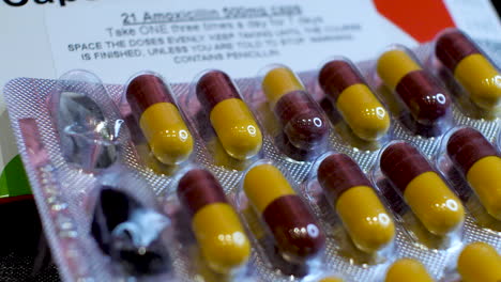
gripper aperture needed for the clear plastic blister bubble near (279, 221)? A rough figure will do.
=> 1 cm
